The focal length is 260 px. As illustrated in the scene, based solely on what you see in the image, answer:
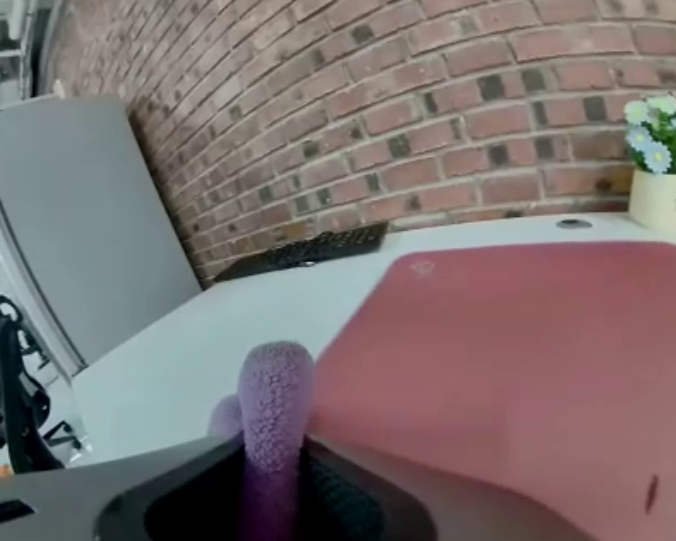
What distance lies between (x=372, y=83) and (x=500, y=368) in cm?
53.5

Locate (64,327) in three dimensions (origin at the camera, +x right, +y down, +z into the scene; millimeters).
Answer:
(-727, 135, 441)

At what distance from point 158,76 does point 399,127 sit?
30.92 inches

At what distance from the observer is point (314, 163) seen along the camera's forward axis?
59.7 centimetres

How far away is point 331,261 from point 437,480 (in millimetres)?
453

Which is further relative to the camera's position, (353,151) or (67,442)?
(67,442)

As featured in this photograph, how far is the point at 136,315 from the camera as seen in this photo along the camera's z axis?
0.641 meters

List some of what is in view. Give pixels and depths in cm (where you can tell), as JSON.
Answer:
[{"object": "small potted plant", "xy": [670, 151]}, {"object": "purple cloth", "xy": [271, 392], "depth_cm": 8.8}]

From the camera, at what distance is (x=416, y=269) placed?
0.352 m

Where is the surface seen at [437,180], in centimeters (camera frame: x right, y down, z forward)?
(19.9, -17.7, 51.3)

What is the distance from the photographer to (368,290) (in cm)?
34.1

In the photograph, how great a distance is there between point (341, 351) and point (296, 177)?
0.514 metres

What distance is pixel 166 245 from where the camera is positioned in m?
0.778

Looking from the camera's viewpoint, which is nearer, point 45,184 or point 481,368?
point 481,368

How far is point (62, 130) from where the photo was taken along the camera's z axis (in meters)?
0.467

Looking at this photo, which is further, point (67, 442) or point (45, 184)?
point (67, 442)

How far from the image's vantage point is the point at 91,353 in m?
0.497

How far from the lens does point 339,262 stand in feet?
1.581
